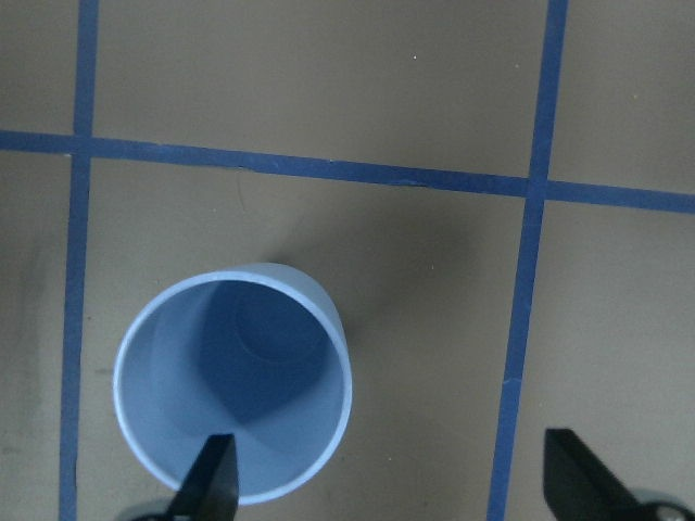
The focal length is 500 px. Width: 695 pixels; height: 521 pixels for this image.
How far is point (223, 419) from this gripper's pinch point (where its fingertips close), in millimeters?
76

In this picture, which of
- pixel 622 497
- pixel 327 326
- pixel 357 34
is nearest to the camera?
pixel 622 497

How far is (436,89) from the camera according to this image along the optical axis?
0.233 m

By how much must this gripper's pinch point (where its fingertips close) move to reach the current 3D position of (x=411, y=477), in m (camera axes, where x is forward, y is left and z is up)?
(0.096, -0.018, -0.052)

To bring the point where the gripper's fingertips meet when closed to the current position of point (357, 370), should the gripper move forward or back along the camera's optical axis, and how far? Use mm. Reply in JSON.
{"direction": "forward", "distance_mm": 91}

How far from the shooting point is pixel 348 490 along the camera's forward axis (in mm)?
258

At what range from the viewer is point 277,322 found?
246 millimetres

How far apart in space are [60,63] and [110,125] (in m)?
0.037

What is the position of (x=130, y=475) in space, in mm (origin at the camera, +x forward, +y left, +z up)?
(262, 117, -115)

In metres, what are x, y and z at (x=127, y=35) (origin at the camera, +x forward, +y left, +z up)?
(0.235, 0.106, 0.104)

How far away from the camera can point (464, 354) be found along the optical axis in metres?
0.248

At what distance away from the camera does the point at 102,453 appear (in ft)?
0.856

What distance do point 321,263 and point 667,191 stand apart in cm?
16.6

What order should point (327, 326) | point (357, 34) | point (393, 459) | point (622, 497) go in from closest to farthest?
1. point (622, 497)
2. point (327, 326)
3. point (357, 34)
4. point (393, 459)

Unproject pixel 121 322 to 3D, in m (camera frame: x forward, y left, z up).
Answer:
(0.252, 0.117, -0.033)

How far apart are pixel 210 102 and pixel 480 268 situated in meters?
0.151

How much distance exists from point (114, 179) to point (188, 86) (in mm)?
58

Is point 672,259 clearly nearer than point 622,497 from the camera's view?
No

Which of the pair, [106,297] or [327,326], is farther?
[106,297]

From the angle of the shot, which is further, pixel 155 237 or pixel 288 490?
pixel 155 237

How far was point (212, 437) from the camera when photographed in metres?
0.141

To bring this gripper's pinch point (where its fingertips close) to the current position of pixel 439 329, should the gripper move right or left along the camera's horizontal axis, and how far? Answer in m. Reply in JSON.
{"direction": "right", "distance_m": 0.031}

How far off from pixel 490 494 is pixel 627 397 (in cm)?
8.4

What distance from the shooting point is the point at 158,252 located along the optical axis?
247 mm

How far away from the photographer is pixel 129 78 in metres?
0.237

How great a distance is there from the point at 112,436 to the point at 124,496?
33 millimetres

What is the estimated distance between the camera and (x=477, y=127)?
0.767 ft
